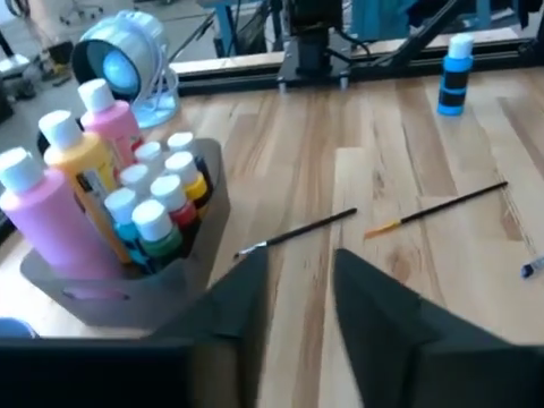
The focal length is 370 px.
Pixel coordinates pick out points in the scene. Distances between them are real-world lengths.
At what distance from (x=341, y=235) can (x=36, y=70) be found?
429.2 cm

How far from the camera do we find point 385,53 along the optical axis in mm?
659

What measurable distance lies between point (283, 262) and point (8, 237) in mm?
366

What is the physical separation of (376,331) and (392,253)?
0.29 m

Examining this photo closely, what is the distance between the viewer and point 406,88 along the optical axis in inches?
23.43

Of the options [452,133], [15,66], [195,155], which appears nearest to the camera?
[195,155]

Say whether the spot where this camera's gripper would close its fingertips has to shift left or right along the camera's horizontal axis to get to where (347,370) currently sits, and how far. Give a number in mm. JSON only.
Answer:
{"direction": "right", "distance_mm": 47}

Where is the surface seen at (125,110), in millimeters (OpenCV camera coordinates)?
(-145, -92, 359)

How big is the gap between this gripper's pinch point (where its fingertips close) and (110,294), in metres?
0.23

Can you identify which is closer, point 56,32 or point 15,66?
point 15,66

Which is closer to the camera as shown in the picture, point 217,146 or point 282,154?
point 217,146

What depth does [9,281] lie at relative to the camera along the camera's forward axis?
40.3cm

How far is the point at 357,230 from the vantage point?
379 millimetres

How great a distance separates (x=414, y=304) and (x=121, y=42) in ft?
1.89

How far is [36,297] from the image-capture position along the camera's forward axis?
37.9 centimetres

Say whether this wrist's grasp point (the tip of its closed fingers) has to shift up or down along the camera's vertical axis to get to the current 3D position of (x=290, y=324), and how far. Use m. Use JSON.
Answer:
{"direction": "down", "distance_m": 0.082}

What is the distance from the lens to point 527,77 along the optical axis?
558 millimetres

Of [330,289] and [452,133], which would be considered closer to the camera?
[330,289]

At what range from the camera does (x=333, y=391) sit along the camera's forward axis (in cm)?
26.3

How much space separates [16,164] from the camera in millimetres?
253

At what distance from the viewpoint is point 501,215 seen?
0.36m

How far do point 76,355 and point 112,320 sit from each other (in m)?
0.33

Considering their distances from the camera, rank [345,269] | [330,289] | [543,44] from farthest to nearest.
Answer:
[543,44] → [330,289] → [345,269]

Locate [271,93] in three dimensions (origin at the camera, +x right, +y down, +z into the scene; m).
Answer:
(-0.001, -0.199, 0.663)

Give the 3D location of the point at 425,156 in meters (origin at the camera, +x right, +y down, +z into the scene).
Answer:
(0.189, -0.058, 0.453)

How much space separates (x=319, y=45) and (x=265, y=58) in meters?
0.21

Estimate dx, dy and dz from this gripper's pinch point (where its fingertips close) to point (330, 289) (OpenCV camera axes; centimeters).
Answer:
(4.3, 5.7, 22.0)
